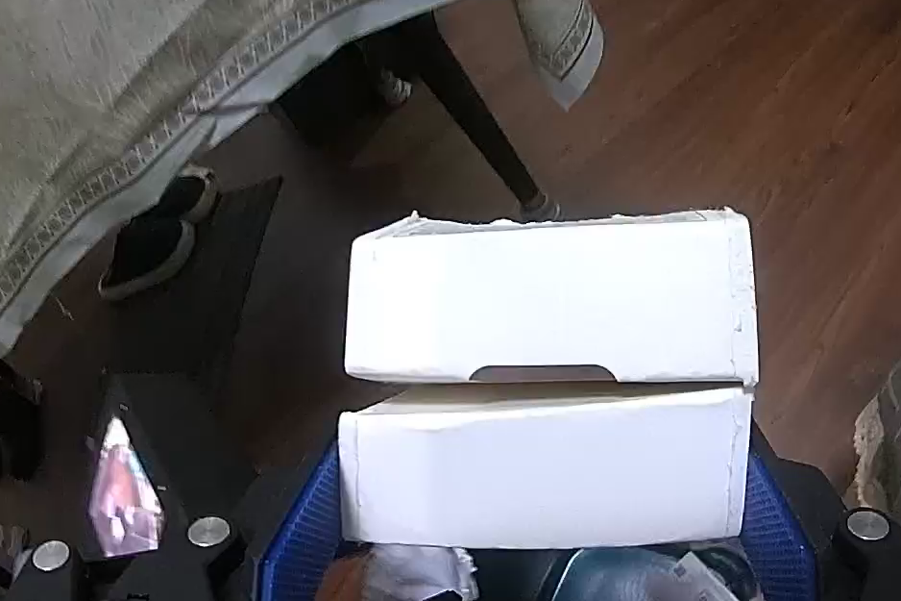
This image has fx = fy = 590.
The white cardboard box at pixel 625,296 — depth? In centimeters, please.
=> 10.1 centimeters.
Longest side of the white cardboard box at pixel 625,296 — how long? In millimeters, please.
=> Roughly 74 millimeters.
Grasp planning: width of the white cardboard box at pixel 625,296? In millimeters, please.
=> Probably around 28 millimeters.
